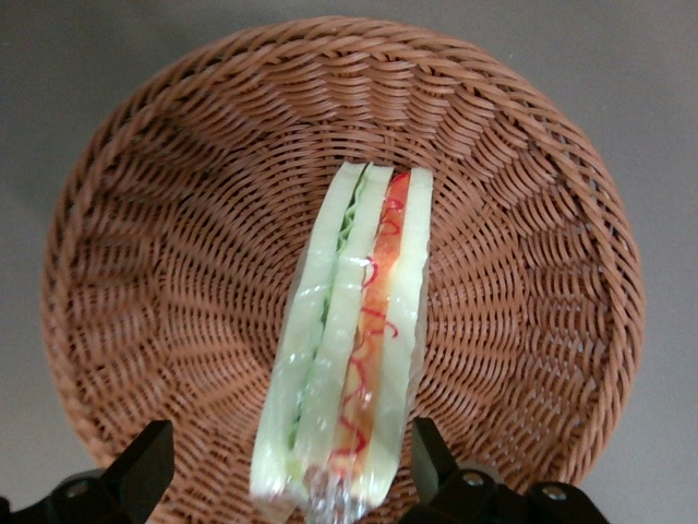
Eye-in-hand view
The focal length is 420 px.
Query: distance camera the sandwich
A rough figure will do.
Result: It's about 0.17 meters away.
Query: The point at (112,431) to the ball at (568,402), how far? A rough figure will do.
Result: The camera can't see the ball from here.
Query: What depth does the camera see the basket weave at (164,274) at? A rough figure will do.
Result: Around 0.24 meters.
